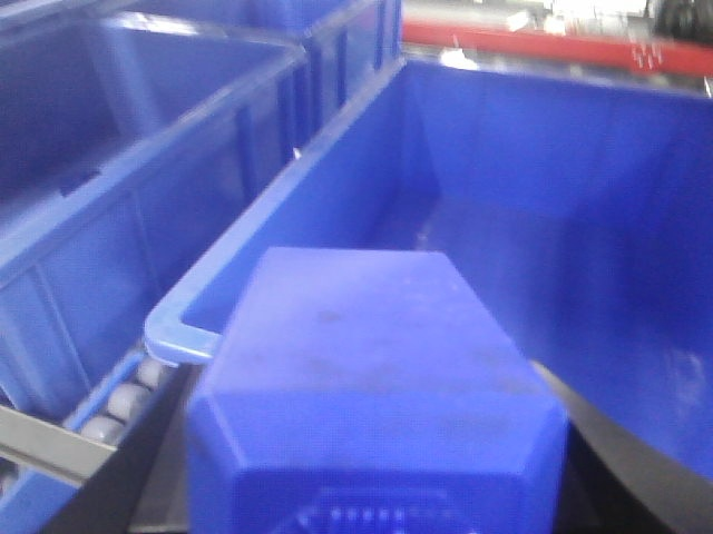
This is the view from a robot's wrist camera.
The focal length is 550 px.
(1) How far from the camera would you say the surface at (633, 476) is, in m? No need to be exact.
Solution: Roughly 0.07 m.
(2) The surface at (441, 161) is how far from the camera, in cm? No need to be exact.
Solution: Roughly 67 cm.
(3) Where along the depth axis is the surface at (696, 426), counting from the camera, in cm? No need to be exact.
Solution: Around 40 cm.
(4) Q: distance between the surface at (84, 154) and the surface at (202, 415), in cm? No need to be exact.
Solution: About 82 cm.
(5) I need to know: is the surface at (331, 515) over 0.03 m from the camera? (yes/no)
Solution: yes
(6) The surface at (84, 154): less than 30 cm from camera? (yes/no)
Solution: no
